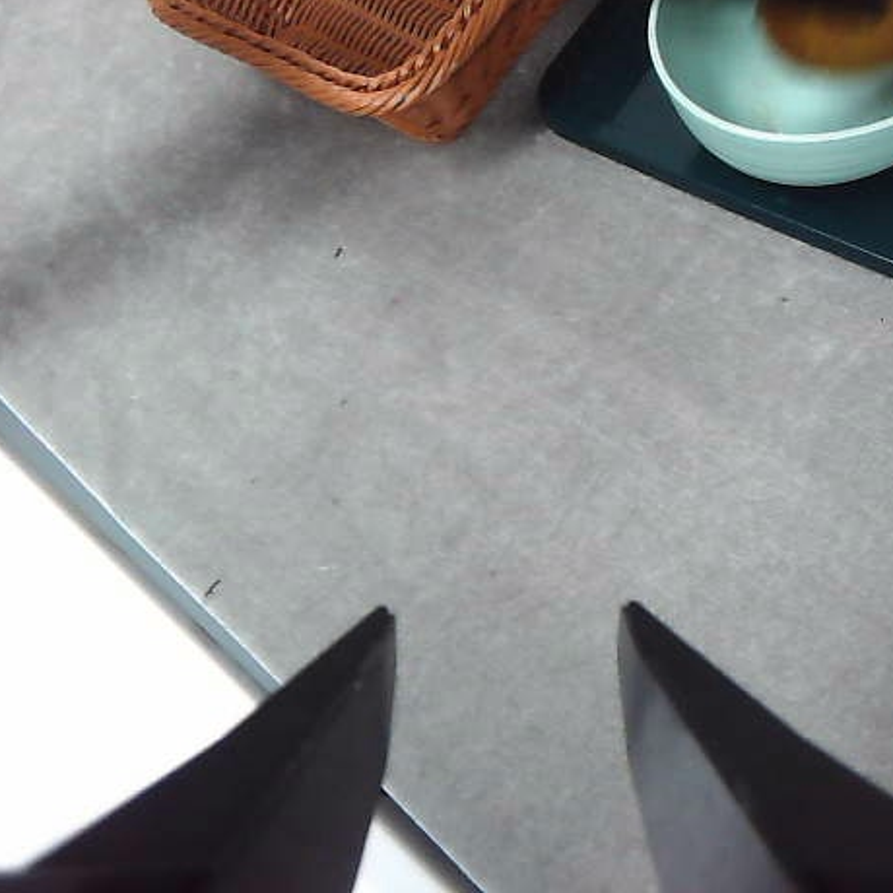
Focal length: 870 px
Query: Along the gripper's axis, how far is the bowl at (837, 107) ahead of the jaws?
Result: 0.260 m
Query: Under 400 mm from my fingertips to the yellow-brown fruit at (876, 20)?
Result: Yes
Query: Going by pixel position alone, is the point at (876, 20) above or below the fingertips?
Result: Above
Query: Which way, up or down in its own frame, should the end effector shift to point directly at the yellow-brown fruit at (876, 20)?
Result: Up
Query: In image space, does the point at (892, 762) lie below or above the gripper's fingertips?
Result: Below
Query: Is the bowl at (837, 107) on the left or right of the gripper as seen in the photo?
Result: Right
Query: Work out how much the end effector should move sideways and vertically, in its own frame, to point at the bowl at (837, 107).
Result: 0.130 m right, then 0.063 m up
